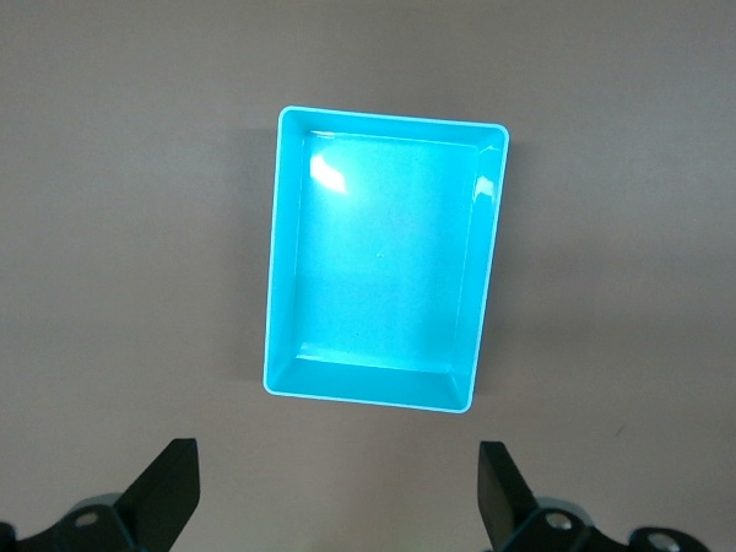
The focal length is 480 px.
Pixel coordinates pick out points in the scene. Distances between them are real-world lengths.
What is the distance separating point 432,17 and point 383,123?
0.168m

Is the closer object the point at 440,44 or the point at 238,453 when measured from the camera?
the point at 440,44

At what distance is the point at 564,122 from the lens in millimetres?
589

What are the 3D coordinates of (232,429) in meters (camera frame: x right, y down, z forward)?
(-0.192, 0.218, 0.666)

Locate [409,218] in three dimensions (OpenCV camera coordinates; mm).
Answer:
(53, -73, 612)

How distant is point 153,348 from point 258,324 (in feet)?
0.496

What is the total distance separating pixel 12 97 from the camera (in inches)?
23.68

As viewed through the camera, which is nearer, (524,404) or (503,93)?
(503,93)

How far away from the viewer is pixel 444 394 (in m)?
0.581

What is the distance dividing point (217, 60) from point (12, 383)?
0.529 m

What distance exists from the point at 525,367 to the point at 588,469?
181 millimetres

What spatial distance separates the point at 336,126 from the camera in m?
0.561

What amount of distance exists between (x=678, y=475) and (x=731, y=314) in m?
0.238

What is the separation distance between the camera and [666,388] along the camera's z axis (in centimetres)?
64.0

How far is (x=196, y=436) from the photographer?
2.195 ft

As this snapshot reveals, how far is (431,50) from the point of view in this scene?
58.1 centimetres

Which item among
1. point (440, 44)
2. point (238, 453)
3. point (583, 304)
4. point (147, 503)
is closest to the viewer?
point (147, 503)

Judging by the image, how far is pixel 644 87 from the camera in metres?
0.581

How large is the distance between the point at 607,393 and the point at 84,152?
0.764 m

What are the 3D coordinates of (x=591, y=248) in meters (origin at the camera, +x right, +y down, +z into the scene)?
(0.289, -0.036, 0.613)

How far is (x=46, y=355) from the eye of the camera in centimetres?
65.5

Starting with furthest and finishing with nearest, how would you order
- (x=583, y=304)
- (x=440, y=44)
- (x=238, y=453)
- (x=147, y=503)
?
(x=238, y=453) → (x=583, y=304) → (x=440, y=44) → (x=147, y=503)

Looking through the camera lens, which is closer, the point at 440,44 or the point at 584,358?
the point at 440,44
